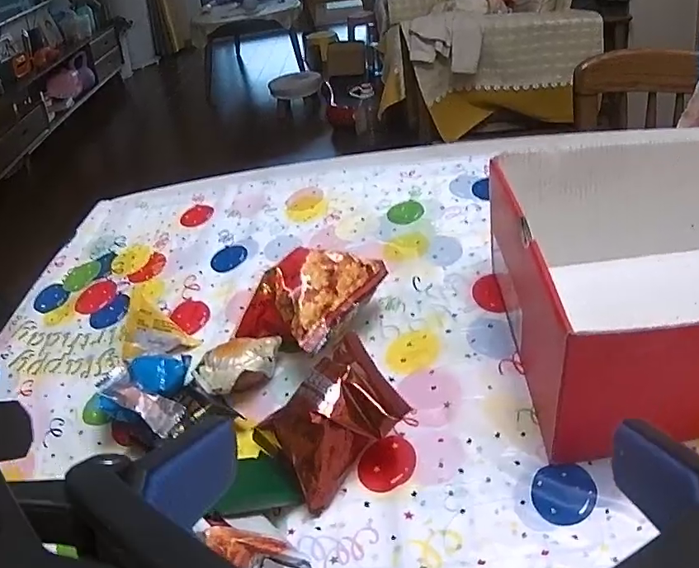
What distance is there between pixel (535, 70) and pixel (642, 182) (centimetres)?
Approx. 170.7 cm.
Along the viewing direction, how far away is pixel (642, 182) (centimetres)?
Approx. 45.5 cm.
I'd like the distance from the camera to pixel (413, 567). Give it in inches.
Approx. 12.0 in.
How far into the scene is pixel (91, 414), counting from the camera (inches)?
Approx. 17.2 in.
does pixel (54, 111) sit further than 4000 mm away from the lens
No.
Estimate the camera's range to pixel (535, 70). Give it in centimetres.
Approx. 197.9 cm.
